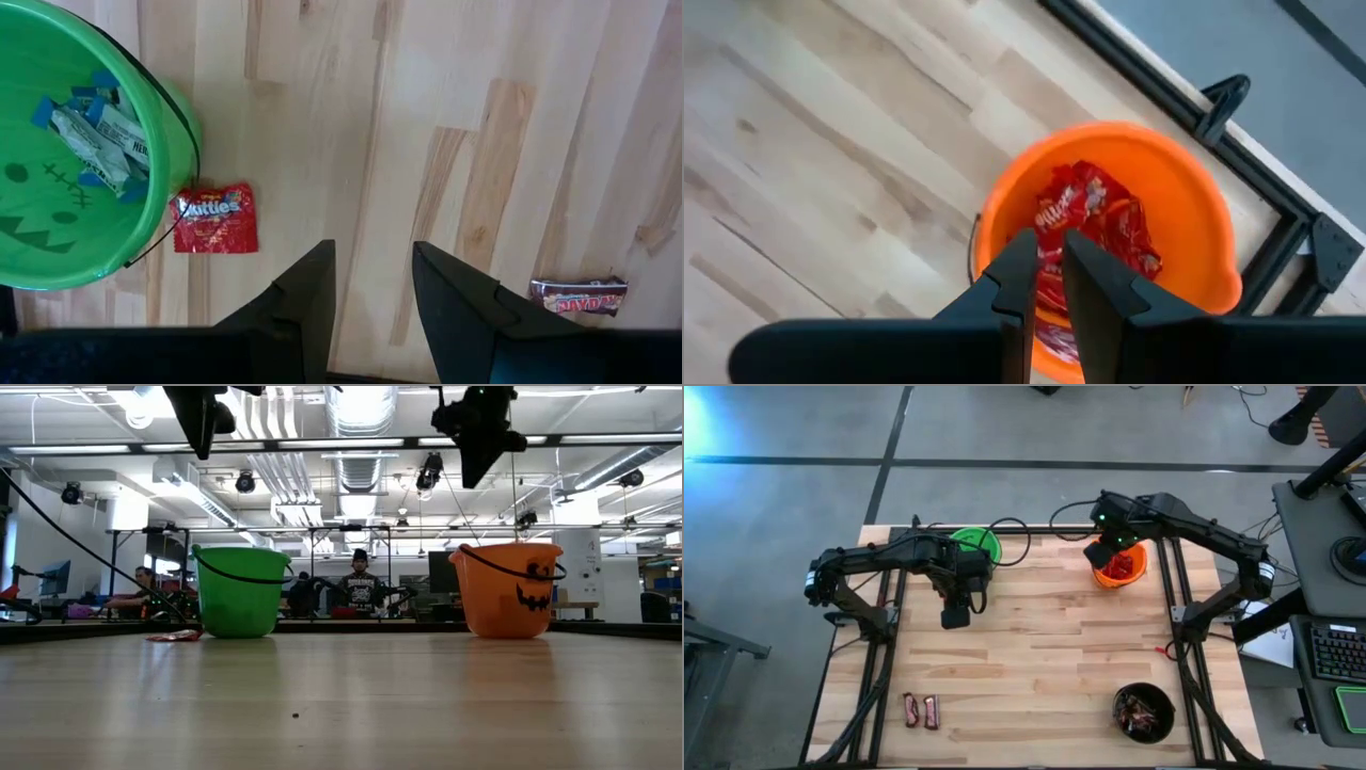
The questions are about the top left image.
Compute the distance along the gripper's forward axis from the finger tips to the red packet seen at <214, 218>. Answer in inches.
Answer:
About 8.1 inches.
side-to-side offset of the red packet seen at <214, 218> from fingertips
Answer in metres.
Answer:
For the red packet seen at <214, 218>: 0.135 metres left.
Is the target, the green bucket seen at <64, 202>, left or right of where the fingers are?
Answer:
The green bucket seen at <64, 202>? left.
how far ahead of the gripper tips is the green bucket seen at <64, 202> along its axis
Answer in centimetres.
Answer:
15.9 centimetres forward.
